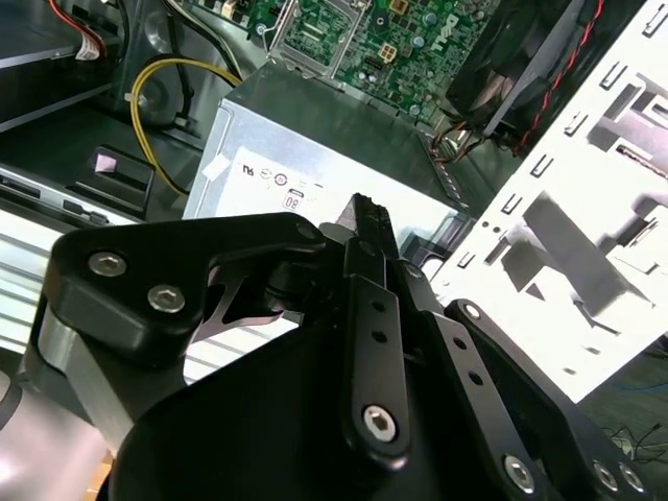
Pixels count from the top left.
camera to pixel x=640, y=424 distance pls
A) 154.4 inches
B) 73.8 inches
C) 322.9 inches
B)
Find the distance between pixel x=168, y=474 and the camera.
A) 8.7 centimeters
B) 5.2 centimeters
B)
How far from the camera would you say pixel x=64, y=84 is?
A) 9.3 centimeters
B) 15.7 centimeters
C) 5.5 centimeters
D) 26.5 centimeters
D)
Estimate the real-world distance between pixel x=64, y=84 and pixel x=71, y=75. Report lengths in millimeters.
9 millimeters
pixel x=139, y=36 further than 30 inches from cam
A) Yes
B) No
B)
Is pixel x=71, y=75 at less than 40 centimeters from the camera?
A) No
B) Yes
B)
